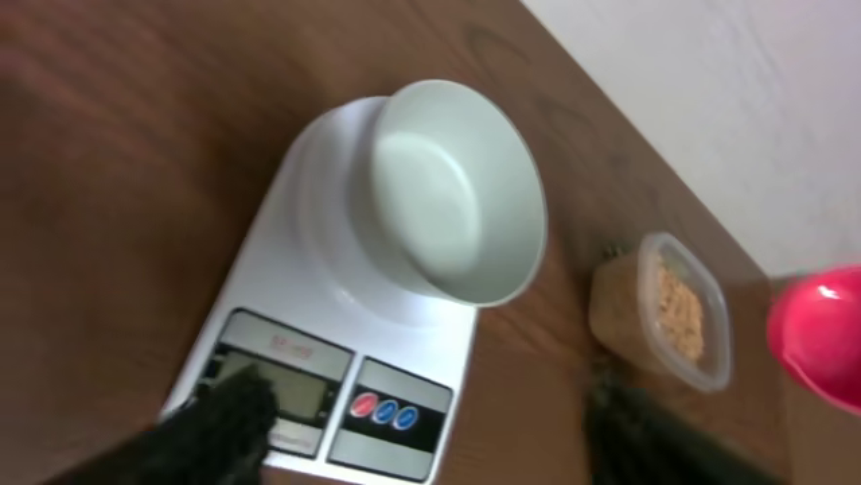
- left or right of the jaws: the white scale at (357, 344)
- Confirmed: left.
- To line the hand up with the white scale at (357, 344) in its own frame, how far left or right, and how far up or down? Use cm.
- It's 4.1 cm to the left and 8.0 cm down in the gripper's frame.
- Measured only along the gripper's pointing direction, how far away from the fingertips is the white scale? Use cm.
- Still 11.6 cm.
